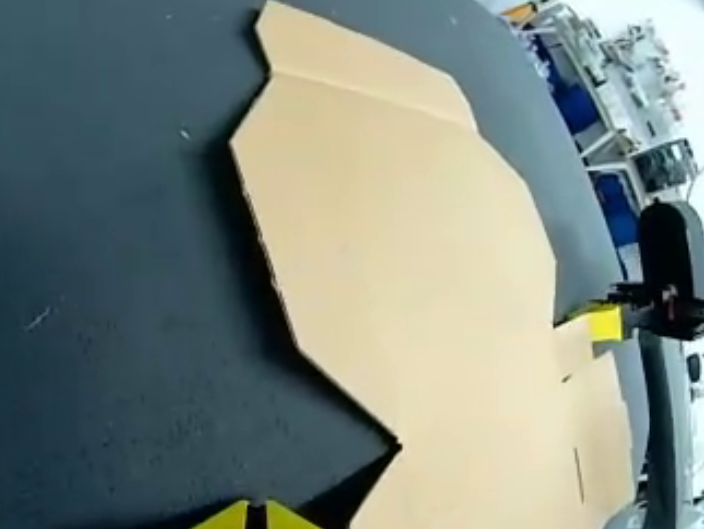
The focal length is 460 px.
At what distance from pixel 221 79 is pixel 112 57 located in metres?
0.039

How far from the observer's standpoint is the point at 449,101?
0.921ft

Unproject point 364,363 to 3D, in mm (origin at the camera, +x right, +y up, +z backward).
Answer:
(4, -30, -139)

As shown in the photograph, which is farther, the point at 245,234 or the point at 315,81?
the point at 315,81

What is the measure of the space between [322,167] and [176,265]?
0.069 meters

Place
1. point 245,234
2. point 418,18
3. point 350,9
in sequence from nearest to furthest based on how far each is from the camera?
point 245,234, point 350,9, point 418,18

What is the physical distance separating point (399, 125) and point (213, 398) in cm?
16.0

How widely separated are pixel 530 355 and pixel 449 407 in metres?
0.100

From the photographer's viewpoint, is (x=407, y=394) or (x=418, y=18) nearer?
(x=407, y=394)

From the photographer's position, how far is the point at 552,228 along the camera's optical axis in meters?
0.366

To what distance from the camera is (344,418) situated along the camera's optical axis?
0.131 meters

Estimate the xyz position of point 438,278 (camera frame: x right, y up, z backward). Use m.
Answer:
(0.036, -0.005, -0.192)

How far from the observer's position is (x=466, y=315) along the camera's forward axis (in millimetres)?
201

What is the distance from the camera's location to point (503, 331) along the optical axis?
8.94 inches

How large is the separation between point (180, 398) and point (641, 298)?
37.7 cm

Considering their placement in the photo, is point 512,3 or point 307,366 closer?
point 307,366

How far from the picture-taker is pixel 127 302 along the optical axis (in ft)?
0.313

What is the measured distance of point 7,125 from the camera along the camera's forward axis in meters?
0.086

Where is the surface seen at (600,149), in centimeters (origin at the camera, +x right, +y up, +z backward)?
(234.7, 113.1, -379.9)

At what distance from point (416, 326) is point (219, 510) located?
0.099m

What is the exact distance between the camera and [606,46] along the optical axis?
3.735 metres

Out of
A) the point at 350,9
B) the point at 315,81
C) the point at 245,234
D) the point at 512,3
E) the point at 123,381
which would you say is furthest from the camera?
the point at 512,3

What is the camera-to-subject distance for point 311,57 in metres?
0.182
